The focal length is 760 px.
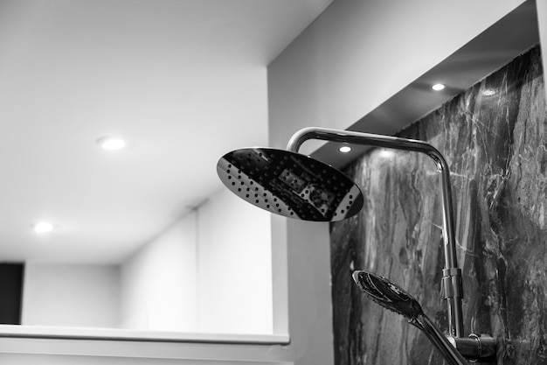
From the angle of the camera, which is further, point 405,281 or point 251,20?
point 251,20

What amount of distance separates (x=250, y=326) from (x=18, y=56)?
1406mm

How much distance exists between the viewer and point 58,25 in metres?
2.06

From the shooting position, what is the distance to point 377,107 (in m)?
1.67

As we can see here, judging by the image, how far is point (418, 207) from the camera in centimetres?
167

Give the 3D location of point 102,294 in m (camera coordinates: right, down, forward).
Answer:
(-1.19, 0.78, 5.29)

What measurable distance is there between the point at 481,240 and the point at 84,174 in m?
2.26

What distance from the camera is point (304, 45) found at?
2102mm

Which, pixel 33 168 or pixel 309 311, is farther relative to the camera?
pixel 33 168

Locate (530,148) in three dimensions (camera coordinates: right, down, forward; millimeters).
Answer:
(452, -60, 1340)

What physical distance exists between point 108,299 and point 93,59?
10.8 feet

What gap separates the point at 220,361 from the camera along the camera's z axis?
6.18 ft

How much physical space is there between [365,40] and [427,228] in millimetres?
465

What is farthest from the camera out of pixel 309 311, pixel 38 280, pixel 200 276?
pixel 38 280

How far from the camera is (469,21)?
138 cm

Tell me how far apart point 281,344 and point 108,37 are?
38.0 inches

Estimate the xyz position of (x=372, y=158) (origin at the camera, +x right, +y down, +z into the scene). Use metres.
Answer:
(0.25, -0.06, 1.89)

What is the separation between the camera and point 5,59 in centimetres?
228

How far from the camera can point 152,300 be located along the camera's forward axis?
4.39m

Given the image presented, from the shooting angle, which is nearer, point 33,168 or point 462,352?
point 462,352

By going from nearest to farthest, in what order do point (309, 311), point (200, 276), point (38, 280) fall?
point (309, 311), point (200, 276), point (38, 280)

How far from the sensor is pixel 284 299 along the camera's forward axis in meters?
2.05

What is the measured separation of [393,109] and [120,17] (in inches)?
31.6
